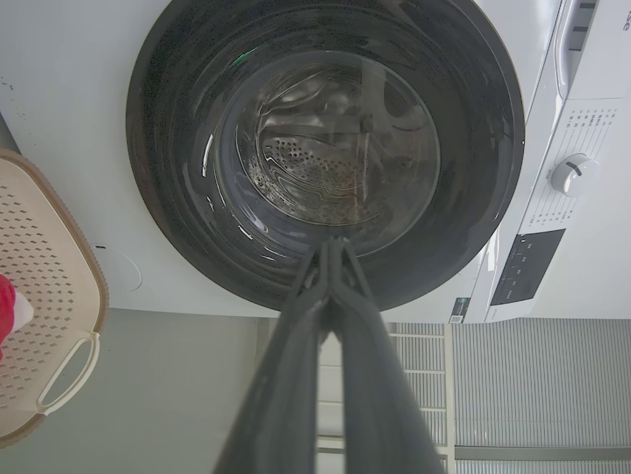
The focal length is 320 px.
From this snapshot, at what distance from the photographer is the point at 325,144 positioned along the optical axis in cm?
47.8

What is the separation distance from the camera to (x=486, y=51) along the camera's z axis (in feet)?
1.023

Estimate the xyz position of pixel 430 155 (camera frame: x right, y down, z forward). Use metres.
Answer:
(0.155, -0.110, 0.421)

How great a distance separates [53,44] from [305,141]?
1.098 ft

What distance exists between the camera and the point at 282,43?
0.355m

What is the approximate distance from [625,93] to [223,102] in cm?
50.5

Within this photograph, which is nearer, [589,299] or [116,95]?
[116,95]

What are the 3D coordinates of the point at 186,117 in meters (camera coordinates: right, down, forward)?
(-0.159, -0.147, 0.400)

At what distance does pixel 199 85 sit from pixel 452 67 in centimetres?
28.5

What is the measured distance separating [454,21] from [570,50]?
14.7 centimetres

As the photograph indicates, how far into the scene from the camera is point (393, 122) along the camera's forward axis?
42.2cm

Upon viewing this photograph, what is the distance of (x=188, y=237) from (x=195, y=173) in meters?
0.097

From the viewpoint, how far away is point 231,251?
504 mm

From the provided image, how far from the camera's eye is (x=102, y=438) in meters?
0.706

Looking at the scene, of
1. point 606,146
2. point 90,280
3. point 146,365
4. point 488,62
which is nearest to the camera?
point 488,62

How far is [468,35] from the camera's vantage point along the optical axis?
307 millimetres

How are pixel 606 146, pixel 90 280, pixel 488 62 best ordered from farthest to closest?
1. pixel 90 280
2. pixel 606 146
3. pixel 488 62

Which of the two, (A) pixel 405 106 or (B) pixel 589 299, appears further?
(B) pixel 589 299

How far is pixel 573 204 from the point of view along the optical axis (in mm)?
449

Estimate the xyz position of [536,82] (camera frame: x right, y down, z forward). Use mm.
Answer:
(257, -180, 348)

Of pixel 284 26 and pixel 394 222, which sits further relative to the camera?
pixel 394 222

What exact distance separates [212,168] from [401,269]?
1.036ft

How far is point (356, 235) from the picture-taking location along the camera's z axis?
1.737ft
